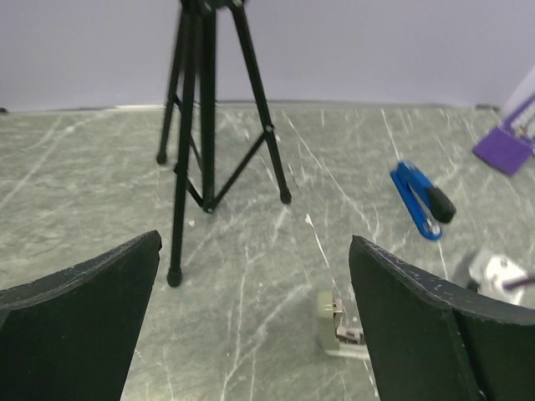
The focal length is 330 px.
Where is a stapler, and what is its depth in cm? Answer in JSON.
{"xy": [413, 184], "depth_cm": 54.4}
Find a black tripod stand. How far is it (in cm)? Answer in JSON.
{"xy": [194, 58], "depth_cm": 28.2}
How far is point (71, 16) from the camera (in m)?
0.502
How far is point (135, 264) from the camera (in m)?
0.122
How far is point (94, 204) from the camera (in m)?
0.474
